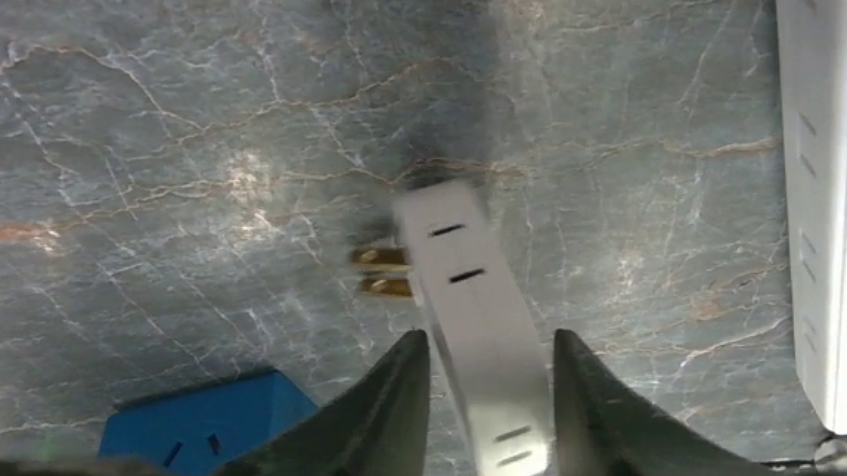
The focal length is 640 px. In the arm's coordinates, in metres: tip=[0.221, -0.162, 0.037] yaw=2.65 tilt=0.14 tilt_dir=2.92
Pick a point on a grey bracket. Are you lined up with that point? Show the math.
Grey bracket: at (489, 351)
Spot straight below the gripper: (488, 344)
Offset right in the image ≈ -0.001 m
Offset up in the image ≈ 0.015 m
Image right, in the arm's axes = (cos(yaw), sin(yaw)) = (cos(2.65), sin(2.65)) = (-0.882, 0.472)
Image up, in the arm's axes = (-sin(yaw), cos(yaw)) = (-0.472, -0.882)
Move = offset right × image right + offset up × image up = -0.001 × (-0.882, 0.472) + 0.015 × (-0.472, -0.882) = (-0.006, -0.014) m
Goal = tip + move = (0.221, -0.162) + (-0.006, -0.014) = (0.215, -0.176) m
Distance to move = √((-0.006)² + (-0.014)²) = 0.015 m
Lined up (within 0.02 m)? 0.015 < 0.02, so yes
